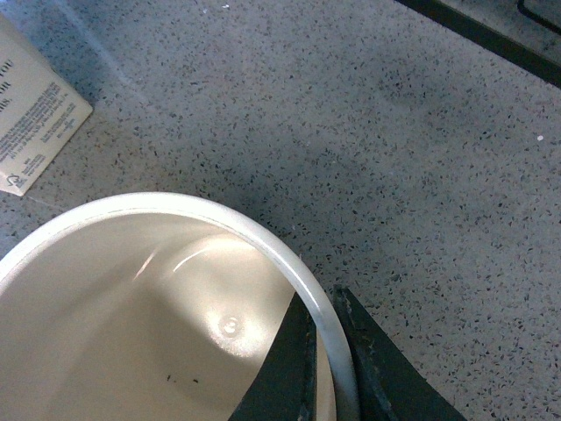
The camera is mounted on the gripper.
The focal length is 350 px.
<question>Between point <504, 17> and point <210, 322>, which is nearer the lens?
A) point <210, 322>
B) point <504, 17></question>
<answer>A</answer>
<question>What depth would a depth sensor at the camera report for point <26, 32>?
A) 536 mm
B) 114 mm
C) 53 mm
D) 247 mm</question>
<answer>D</answer>
<question>Distance between point <210, 322> and point <492, 161> please
A) 184 mm
B) 112 mm</question>
<answer>A</answer>
<question>From where this photo was taken, how far away is point <123, 53>?
A) 75 mm
B) 133 mm
C) 425 mm
D) 238 mm</question>
<answer>D</answer>
<question>What's the range from the camera to point <308, 191>?
A) 318 mm
B) 209 mm
C) 90 mm
D) 137 mm</question>
<answer>B</answer>
